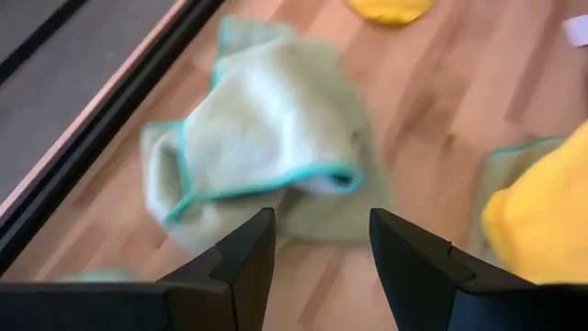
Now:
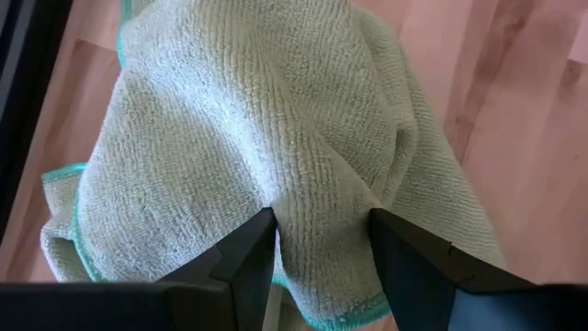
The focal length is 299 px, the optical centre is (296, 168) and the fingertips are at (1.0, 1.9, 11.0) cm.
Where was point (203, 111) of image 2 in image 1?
[265, 101]
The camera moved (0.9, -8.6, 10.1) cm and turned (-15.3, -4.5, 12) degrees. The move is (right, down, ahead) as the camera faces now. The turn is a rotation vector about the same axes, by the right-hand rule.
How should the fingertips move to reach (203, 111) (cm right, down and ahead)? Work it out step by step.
In image 1: (265, 101)
Lens distortion: small
Without the rotation = (265, 101) rotated by (15.3, 4.5, -12) degrees = (263, 17)
Shift in y = 17 − 111 = -94 px
Pixels from centre = 17 − 168 = -151 px
Depth = (focal length × move down − pixels from centre × move ahead) ÷ shift = (299 × (-8.6) − (-151) × 10.1) ÷ (-94) = (-2571.4 − (-1525.1)) ÷ (-94) = -1046.3 ÷ (-94) = 11.1 cm
Right of the camera = (x − centre x) × depth ÷ focal length = (203 − 296) × 11.1 ÷ 299 = -3.5 cm
Down from the camera = (y − centre y) × depth ÷ focal length = (111 − 168) × 11.1 ÷ 299 = -2.1 cm
From the fingertips = (right, down, depth) − fingertips = (-3.5, -2.1, 11.1) − (1.0, 1.9, 11.0) = (-4.5, -4.0, 0.1) cm
Between the fingers? no
